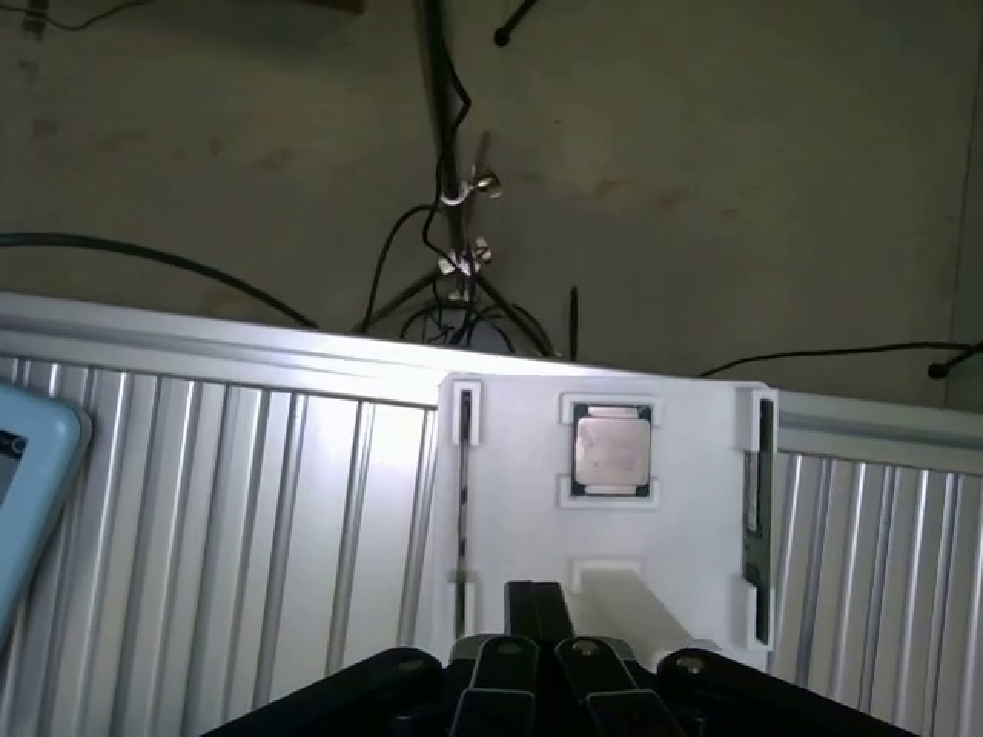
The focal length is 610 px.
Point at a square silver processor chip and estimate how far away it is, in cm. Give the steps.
Location: (612, 436)
Edge pixels: (610, 494), (614, 407)
Span in pixels = √((614 − 610)² + (494 − 407)²) = 87 px
Actual span ≈ 4.9 cm
Depth = focal length × actual span ÷ span in pixels = 610 × 4.9 ÷ 87 = 34.4 cm
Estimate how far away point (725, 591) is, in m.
0.352
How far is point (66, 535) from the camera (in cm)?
34.6
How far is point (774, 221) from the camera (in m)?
1.264
